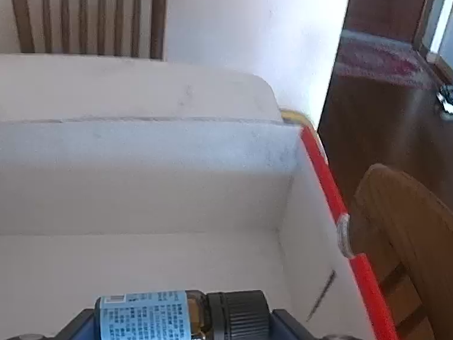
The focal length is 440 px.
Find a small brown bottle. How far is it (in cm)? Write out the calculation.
Pixel: (158, 324)
Opposite edges: (97, 330), (268, 319)
Span in the image = √((268 - 97)² + (330 - 319)²) = 171 px
True span ≈ 4.7 cm
Distance from the camera = focal length · true span / span in the image = 440 · 4.7 / 171 = 12.1 cm
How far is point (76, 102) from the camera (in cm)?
48.8
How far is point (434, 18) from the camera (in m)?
2.234
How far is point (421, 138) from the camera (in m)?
1.849
